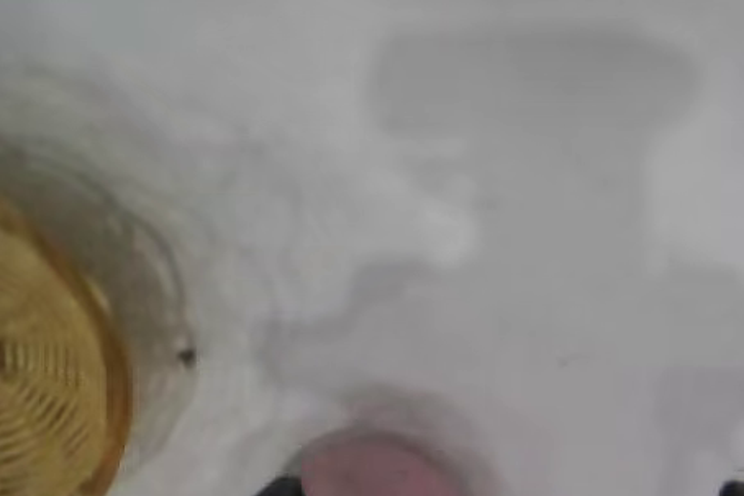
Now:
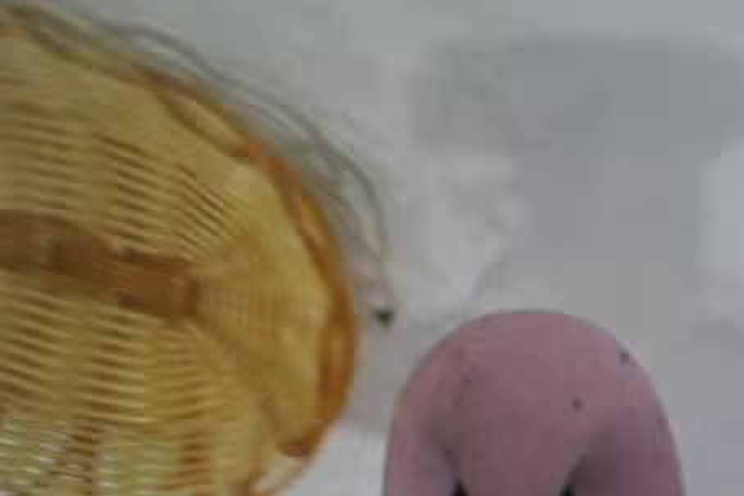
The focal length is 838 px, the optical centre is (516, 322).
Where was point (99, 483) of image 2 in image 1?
out of view
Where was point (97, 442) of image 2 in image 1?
out of view
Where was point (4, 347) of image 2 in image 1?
out of view
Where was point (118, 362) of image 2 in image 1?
out of view
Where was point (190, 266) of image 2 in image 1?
out of view
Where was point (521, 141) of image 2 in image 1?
[296, 193]
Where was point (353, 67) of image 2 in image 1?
[134, 132]
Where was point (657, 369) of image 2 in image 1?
[438, 392]
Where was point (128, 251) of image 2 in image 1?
out of view
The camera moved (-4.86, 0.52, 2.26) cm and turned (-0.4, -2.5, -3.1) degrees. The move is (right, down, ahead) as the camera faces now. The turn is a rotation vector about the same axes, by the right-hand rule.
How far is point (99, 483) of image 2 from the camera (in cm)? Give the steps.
In image 1: out of view, so can't triangulate
Depth ≈ 21.0 cm
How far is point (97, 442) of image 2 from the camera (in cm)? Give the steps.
In image 1: out of view, so can't triangulate
Depth ≈ 21.0 cm
